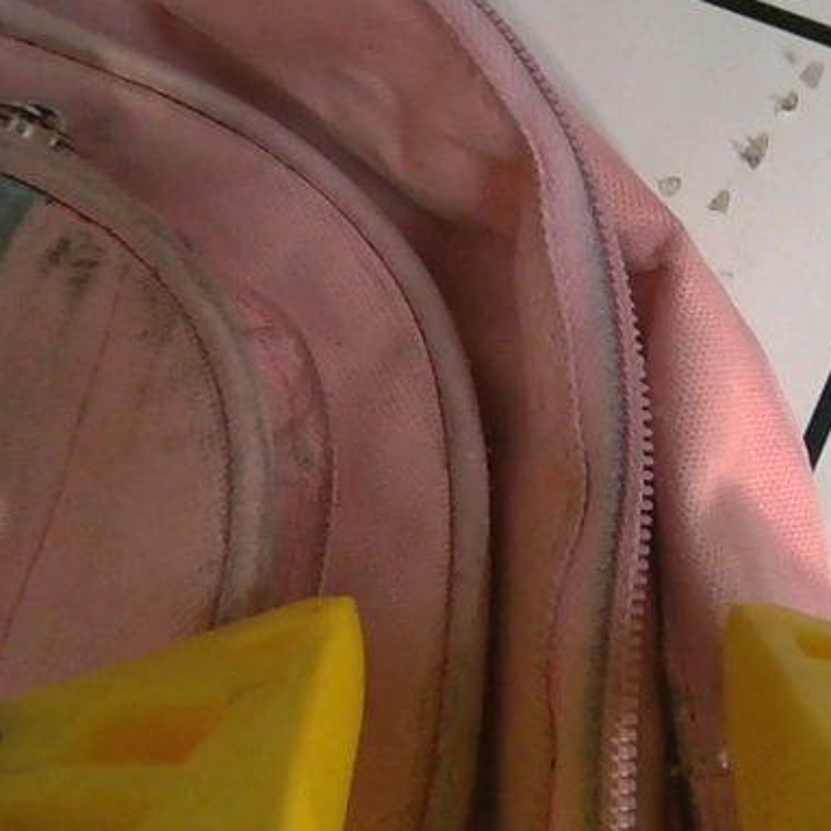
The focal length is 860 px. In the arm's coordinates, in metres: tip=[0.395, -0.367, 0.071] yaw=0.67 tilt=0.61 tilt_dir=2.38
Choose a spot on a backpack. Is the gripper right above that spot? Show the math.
Backpack: at (163, 350)
Going straight down, the gripper lands at: (545, 633)
Offset right in the picture ≈ -0.051 m
Offset up in the picture ≈ 0.034 m
Picture right, in the arm's axes = (cos(yaw), sin(yaw)) = (cos(0.67), sin(0.67)) = (0.784, 0.621)
Picture up, in the arm's axes = (-sin(yaw), cos(yaw)) = (-0.621, 0.784)
Move = offset right × picture right + offset up × picture up = -0.051 × (0.784, 0.621) + 0.034 × (-0.621, 0.784) = (-0.061, -0.005) m
Target = tip + move = (0.395, -0.367) + (-0.061, -0.005) = (0.334, -0.372) m
Length of the move = √((-0.061)² + (-0.005)²) = 0.061 m
Lined up (within 0.02 m)? 0.061 ≥ 0.02, so no
